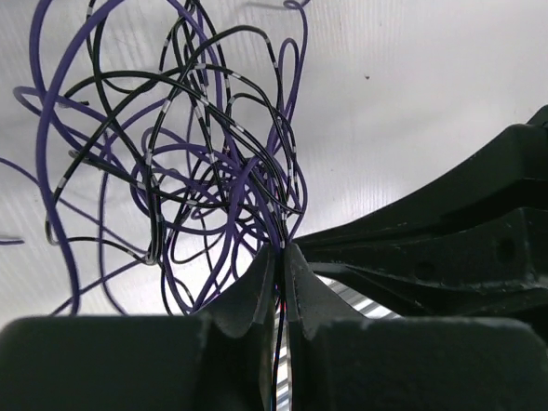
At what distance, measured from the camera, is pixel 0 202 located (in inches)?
6.89

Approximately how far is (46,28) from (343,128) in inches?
7.11

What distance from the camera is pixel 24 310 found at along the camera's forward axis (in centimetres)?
19.8

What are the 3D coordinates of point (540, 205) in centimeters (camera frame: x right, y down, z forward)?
(9.0, 0.0, 12.0)

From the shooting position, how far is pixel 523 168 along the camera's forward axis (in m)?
0.114

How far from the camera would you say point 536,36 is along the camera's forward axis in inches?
12.97

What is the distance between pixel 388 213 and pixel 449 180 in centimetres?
3.0

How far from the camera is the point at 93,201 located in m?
0.195

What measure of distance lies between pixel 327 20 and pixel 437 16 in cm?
10.0

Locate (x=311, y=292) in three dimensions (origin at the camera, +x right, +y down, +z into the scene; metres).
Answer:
(0.009, 0.022, 0.092)

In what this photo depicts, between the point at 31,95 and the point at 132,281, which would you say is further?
the point at 132,281

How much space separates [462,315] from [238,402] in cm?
12.7

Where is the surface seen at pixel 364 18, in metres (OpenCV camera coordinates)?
(0.059, -0.122, 0.235)

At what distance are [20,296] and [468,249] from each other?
0.712 ft

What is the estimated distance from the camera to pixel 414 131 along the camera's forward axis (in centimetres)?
29.6

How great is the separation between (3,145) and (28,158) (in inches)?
0.42

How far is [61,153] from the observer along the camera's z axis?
0.180 m

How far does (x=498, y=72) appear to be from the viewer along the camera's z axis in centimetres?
32.1

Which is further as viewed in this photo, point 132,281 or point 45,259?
point 132,281

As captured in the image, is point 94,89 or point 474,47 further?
point 474,47

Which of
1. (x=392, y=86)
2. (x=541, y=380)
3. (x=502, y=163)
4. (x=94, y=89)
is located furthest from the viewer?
(x=392, y=86)

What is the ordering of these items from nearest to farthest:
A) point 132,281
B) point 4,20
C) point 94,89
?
point 4,20, point 94,89, point 132,281

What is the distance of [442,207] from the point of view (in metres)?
0.142
